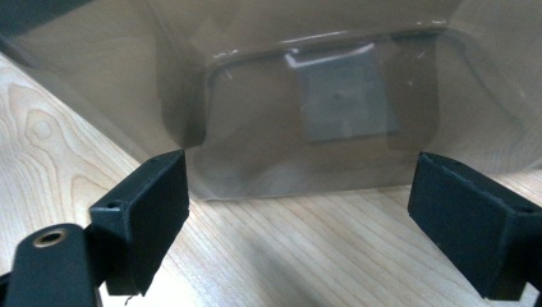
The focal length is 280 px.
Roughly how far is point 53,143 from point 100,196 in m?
0.071

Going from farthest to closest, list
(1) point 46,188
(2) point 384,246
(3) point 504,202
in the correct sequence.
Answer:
(1) point 46,188, (2) point 384,246, (3) point 504,202

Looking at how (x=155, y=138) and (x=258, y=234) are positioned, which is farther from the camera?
(x=258, y=234)

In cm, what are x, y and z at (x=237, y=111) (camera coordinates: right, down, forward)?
(-1.0, -1.3, 8.6)

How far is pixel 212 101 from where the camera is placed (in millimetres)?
83

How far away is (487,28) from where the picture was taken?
6.3cm

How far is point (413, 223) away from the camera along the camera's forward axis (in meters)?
0.122

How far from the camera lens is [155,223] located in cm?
7.2

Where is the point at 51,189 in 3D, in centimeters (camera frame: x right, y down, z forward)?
(-13.3, 2.2, 16.8)

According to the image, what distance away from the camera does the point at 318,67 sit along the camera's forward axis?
0.073 metres

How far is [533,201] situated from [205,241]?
5.81 inches

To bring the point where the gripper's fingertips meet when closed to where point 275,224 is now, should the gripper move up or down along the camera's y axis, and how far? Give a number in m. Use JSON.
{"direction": "down", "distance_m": 0.027}

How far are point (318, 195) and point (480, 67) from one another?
0.266 feet

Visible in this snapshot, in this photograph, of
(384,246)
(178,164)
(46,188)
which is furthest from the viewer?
(46,188)

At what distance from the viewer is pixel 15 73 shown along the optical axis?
259 millimetres

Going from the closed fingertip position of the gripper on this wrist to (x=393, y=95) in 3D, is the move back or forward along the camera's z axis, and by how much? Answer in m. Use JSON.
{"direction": "back", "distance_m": 0.033}

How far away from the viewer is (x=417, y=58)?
0.070 meters

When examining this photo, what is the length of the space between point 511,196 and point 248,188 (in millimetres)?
98

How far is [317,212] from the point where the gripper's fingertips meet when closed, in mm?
32

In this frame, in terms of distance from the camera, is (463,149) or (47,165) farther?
(47,165)

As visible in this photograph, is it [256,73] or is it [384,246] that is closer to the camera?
[256,73]

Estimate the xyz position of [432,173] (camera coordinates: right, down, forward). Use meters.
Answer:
(0.047, 0.006, 0.081)

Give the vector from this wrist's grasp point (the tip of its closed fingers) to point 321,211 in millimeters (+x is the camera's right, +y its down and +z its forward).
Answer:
(15, 21, 19)

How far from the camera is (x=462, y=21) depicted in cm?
6.3

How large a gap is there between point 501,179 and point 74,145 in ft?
0.789

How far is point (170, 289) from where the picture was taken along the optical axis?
12.2 centimetres

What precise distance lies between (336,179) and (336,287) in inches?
1.75
